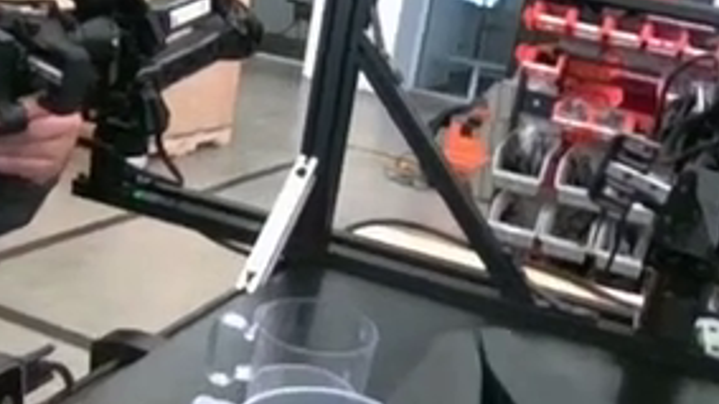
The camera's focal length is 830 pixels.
Is the point at (539, 176) further away from the camera than the point at (133, 344)? Answer in JSON.
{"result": true}

Range to the point at (562, 123) in inches? Answer in JSON.
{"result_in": 88}

What's the camera depth reading for the point at (280, 268) in inches? Answer in JSON.
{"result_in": 31}

Camera-to-point at (275, 240) range in inches? Answer in JSON.
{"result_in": 30}

the point at (527, 224) or the point at (580, 402) nearer to camera
Answer in JSON.
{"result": "point at (580, 402)"}

In the actual world, the point at (275, 240) is how far from the point at (580, 402) in inches? Answer in JSON.
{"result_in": 27}

